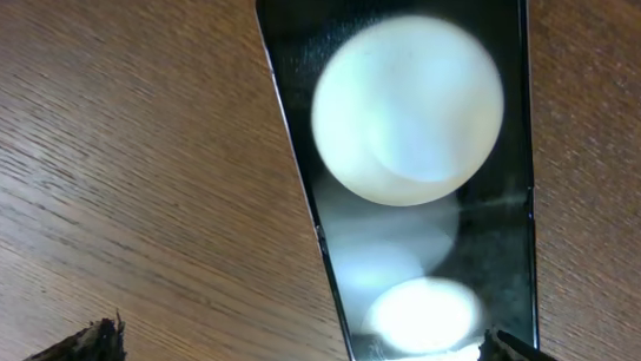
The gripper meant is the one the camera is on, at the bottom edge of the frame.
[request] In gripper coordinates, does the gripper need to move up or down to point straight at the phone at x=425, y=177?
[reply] up
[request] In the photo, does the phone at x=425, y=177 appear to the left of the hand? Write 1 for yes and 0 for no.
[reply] 0
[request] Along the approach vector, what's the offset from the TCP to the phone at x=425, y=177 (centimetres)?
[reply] 4.6 cm
